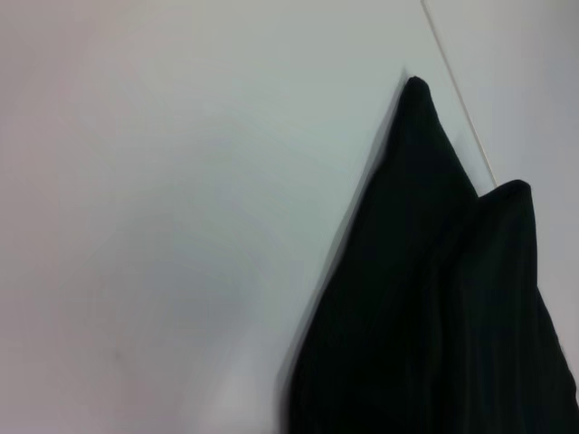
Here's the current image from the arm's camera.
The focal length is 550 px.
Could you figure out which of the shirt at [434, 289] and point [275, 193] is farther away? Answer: The shirt at [434, 289]
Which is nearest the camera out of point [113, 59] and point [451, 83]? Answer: Point [113, 59]
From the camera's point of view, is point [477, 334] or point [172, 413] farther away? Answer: Point [477, 334]
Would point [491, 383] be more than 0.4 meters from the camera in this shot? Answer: Nope
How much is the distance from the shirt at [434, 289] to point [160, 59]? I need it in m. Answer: About 0.154 meters
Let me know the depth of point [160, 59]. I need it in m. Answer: About 0.157 meters
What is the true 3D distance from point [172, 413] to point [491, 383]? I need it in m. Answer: About 0.199 meters
